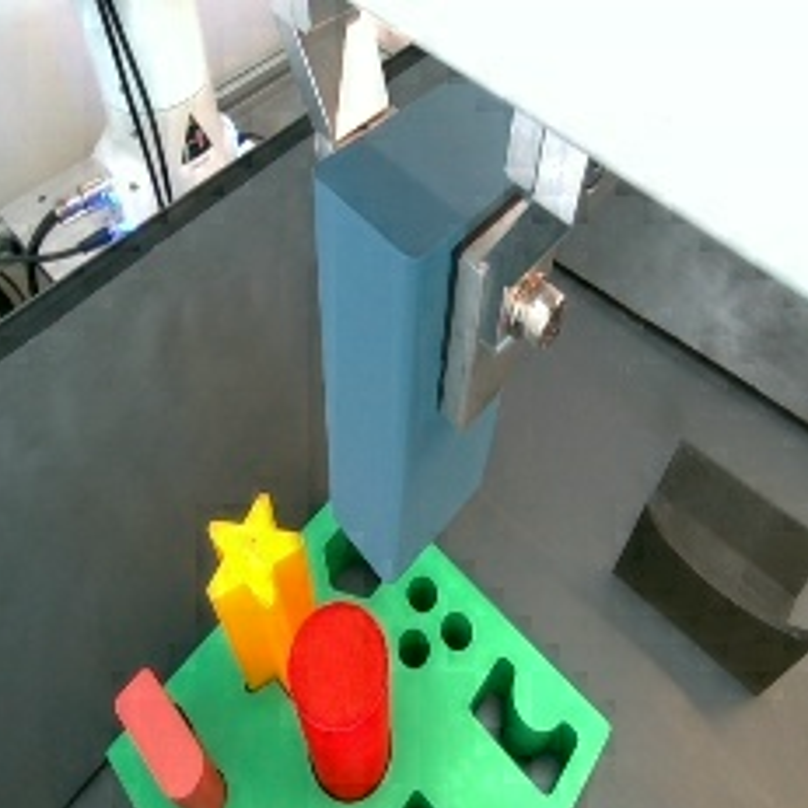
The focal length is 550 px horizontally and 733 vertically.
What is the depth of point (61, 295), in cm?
37.0
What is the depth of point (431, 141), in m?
0.131
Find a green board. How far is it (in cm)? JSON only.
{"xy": [491, 750], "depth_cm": 34.3}
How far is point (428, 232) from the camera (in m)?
0.113
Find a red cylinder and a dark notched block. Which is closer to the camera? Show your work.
Red cylinder: pixel (341, 659), depth ≈ 26.9 cm
Dark notched block: pixel (725, 564), depth ≈ 44.8 cm
Comparison: 26.9 < 44.8
Closer: red cylinder
